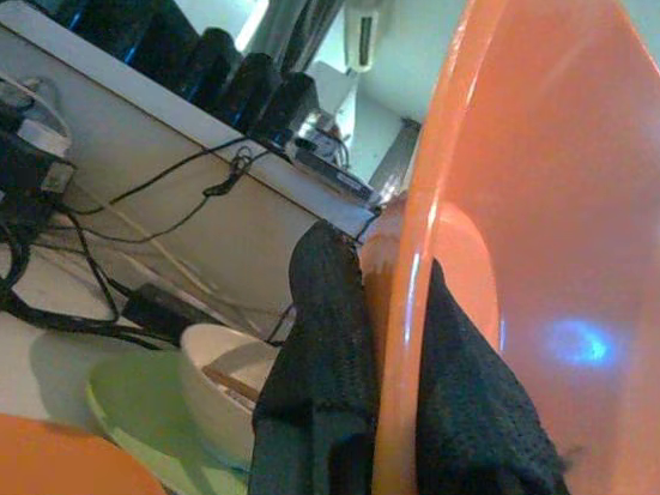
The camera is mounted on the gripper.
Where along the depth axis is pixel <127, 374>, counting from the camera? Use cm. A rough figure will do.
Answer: approx. 39 centimeters
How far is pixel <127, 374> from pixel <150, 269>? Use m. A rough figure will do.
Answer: approx. 0.19 meters
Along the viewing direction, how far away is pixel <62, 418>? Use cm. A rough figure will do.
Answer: approx. 31 centimeters
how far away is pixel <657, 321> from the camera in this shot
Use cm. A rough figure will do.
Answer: approx. 19 centimeters
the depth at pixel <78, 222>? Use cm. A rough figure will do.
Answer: approx. 54 centimeters
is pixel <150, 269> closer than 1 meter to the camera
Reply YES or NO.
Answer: YES
